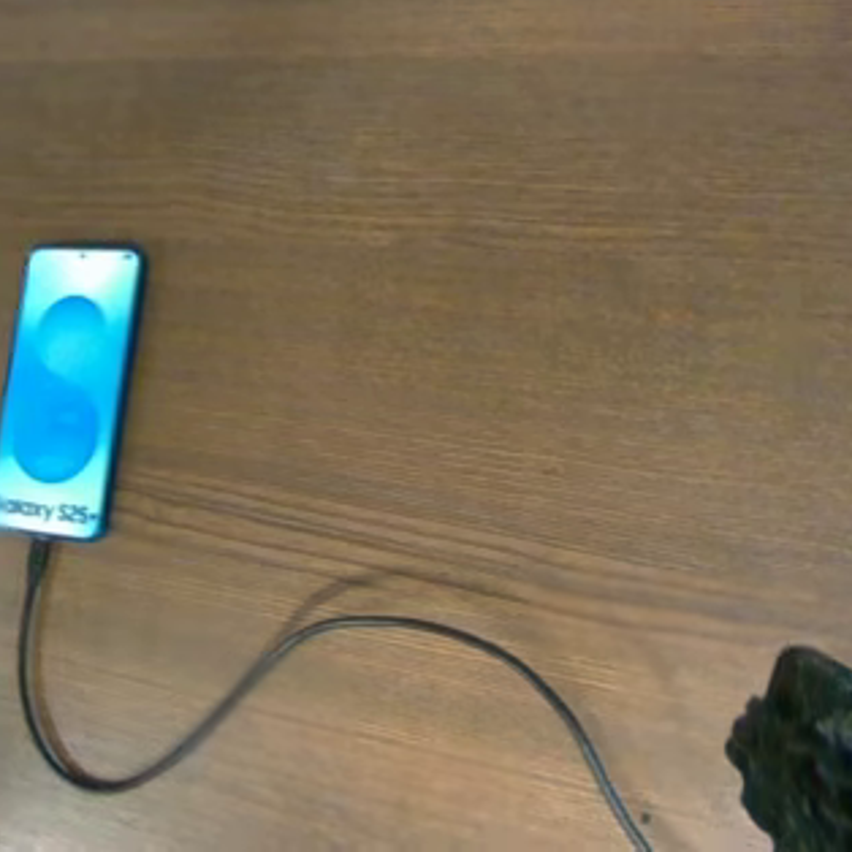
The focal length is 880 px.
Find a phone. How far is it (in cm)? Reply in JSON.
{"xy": [63, 408], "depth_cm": 47.3}
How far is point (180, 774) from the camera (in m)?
0.428
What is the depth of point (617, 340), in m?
0.410
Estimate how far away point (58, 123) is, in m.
0.522
